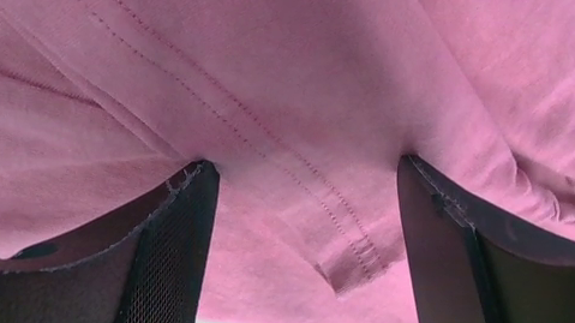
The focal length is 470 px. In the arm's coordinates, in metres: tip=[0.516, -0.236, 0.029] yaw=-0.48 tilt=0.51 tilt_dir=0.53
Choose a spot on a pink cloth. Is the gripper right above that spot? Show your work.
Pink cloth: pixel (298, 1)
Spot straight below the gripper: (311, 163)
Error right in the image: about -0.004 m
Error up in the image: about 0.052 m
Image right, in the arm's axes = (cos(yaw), sin(yaw)) = (cos(-0.48), sin(-0.48)) = (0.887, -0.462)
Image up, in the arm's axes = (-sin(yaw), cos(yaw)) = (0.462, 0.887)
Move = error right * image right + error up * image up = -0.004 * (0.887, -0.462) + 0.052 * (0.462, 0.887) = (0.020, 0.048) m
New position = tip + move = (0.516, -0.236) + (0.020, 0.048) = (0.536, -0.188) m
Distance to move = sqrt(0.020^2 + 0.048^2) = 0.052 m
Lined up (within 0.02 m)? 0.052 >= 0.02, so no
